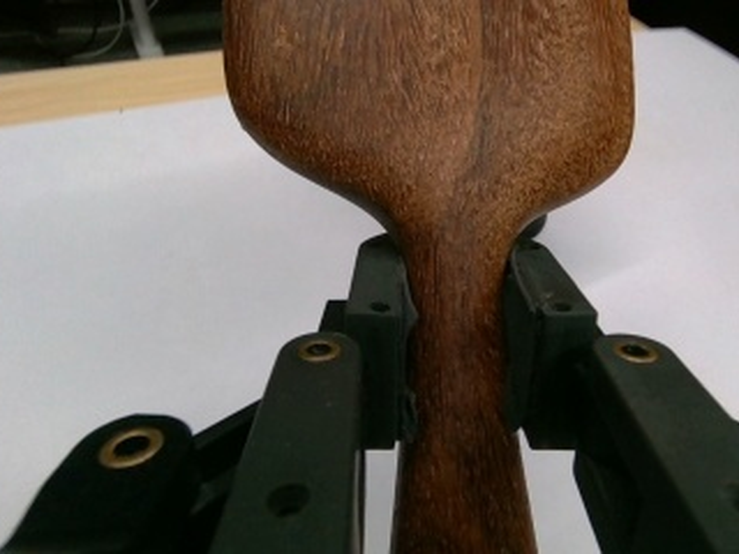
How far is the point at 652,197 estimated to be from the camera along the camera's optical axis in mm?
341

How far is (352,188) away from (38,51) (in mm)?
1813

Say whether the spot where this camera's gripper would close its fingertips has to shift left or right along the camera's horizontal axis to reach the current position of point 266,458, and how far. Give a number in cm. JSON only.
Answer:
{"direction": "left", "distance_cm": 3.1}

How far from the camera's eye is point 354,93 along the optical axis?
8.2 centimetres

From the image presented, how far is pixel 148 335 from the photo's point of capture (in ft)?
0.79

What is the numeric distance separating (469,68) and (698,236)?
0.32m

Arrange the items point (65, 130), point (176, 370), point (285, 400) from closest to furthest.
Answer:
point (285, 400) < point (176, 370) < point (65, 130)

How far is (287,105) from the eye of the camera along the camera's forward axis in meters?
0.08

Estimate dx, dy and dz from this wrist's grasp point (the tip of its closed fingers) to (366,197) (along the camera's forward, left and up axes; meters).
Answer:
(-0.025, 0.021, 0.015)

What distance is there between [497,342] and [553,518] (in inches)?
6.16

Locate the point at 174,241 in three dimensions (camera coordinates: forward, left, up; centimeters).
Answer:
(27.8, 10.3, 1.9)

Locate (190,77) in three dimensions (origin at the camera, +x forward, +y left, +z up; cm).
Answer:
(41.6, 14.2, 16.1)

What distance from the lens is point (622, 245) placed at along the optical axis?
0.31m

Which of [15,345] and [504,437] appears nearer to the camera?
[504,437]

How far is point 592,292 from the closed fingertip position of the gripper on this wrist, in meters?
0.20

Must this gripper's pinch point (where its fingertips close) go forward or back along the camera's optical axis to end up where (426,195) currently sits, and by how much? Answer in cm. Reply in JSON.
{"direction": "back", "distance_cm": 2.8}

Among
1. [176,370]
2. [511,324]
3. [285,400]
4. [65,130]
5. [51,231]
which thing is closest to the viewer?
[285,400]

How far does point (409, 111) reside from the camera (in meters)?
0.08

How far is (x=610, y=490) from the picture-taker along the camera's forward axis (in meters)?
0.06

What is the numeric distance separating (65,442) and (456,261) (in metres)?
0.20

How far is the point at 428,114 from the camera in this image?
82 millimetres

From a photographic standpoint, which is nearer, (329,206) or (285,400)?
(285,400)

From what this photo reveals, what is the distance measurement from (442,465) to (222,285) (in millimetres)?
203

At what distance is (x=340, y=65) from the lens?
82 mm

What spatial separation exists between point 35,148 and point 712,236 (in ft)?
1.42

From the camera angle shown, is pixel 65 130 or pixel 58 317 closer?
pixel 58 317

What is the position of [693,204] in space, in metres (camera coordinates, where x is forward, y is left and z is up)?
(0.341, -0.235, 0.053)
